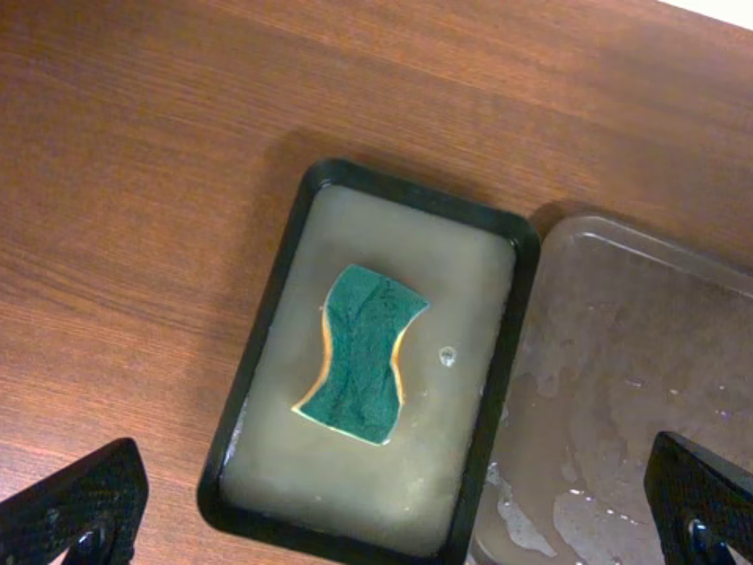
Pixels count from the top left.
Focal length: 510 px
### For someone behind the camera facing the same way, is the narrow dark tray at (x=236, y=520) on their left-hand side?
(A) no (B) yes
(B) yes

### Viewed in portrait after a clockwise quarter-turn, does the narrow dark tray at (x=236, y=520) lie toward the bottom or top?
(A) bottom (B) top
(B) top

